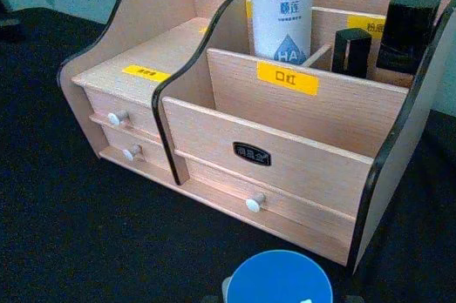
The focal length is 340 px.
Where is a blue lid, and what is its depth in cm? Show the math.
Position in the image: (279, 299)
Edge pixels: (227, 298), (332, 298)
Apparent span = 332 - 227 = 105 px
True span ≈ 4.4 cm
Distance from the camera = focal length * true span / apparent span = 340 * 4.4 / 105 = 14.2 cm
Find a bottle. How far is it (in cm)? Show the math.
Position in the image: (281, 10)
Edge pixels: (253, 26), (310, 26)
Apparent span = 310 - 253 = 57 px
True span ≈ 4.2 cm
Distance from the camera = focal length * true span / apparent span = 340 * 4.2 / 57 = 25.1 cm
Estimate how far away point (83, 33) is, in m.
0.618
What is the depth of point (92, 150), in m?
0.363
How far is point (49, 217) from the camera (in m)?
0.298
